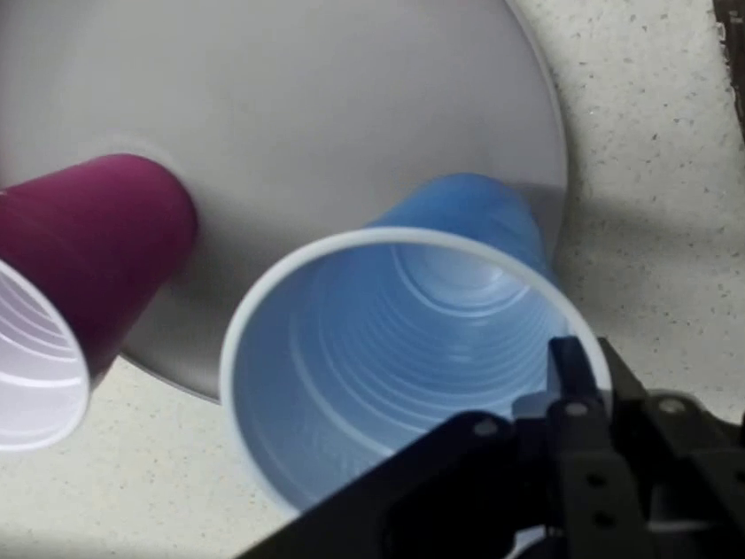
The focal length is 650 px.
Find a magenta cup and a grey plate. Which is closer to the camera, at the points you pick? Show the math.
Magenta cup: at (33, 267), depth: about 20.2 cm
Grey plate: at (313, 103), depth: about 28.4 cm
Depths: 20.2 < 28.4
Closer to the camera: magenta cup
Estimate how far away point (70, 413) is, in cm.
23.5
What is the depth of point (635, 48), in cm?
26.8
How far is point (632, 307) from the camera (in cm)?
33.3
